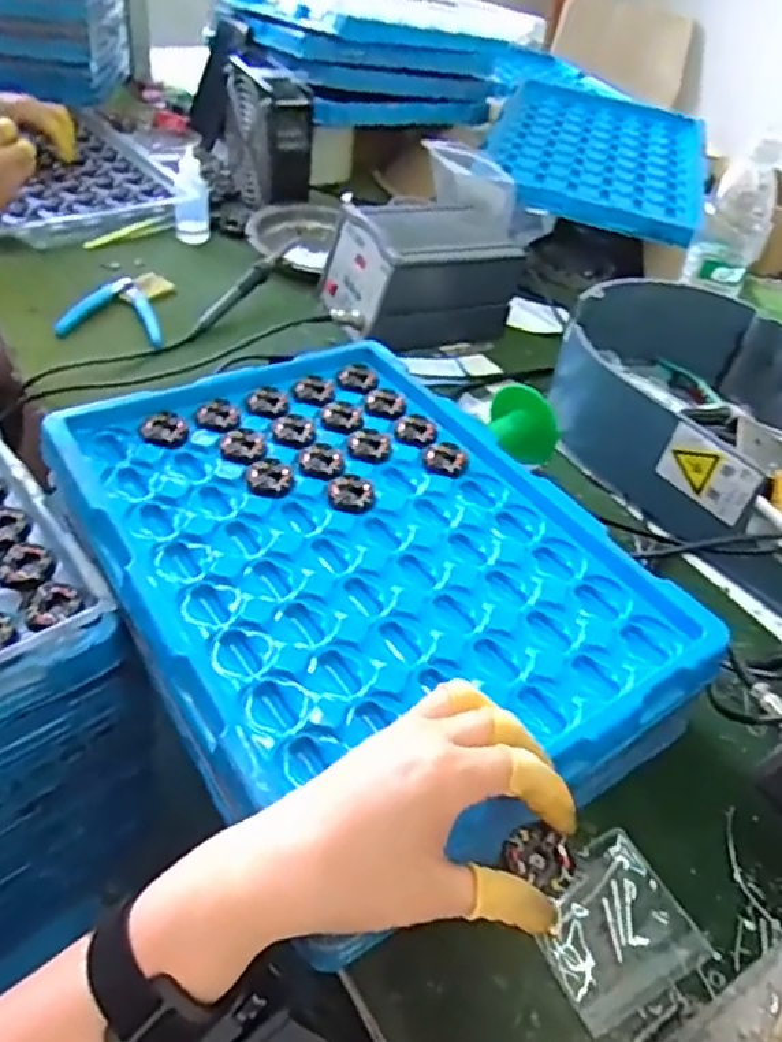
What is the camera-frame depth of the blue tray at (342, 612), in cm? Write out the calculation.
Edges: (129, 625), (723, 625)
True span across the line of sight ≈ 37.6 cm
Span in the image = 723 − 129 = 594 px
Focal length ≈ 780 px
Depth = focal length × true span / span in the image = 780 × 37.6 / 594 = 49.4 cm
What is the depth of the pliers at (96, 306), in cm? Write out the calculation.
Edges: (53, 327), (163, 340)
True span across the line of sight ≈ 10.7 cm
Span in the image = √((163 − 53)² + (340 − 327)²) = 111 px
Depth = focal length × true span / span in the image = 780 × 10.7 / 111 = 75.2 cm
